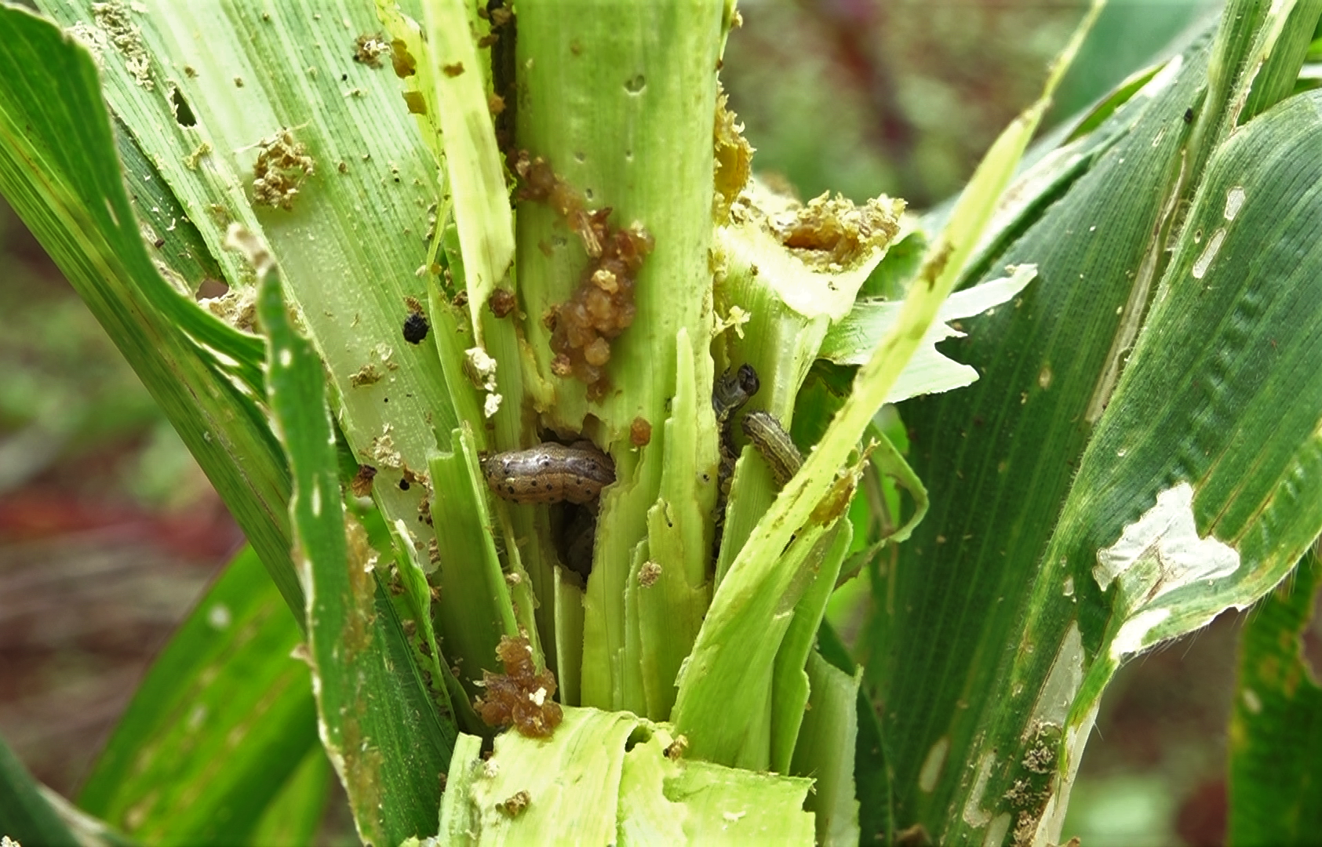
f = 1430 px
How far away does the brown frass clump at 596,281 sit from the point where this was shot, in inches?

8.0 in

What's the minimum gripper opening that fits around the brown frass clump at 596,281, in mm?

13 mm

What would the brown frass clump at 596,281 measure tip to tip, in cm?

3.4 cm

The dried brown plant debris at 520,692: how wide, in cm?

1.2 cm

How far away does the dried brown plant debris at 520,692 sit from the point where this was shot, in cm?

21.1 cm

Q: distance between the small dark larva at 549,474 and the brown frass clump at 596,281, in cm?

3.0 cm

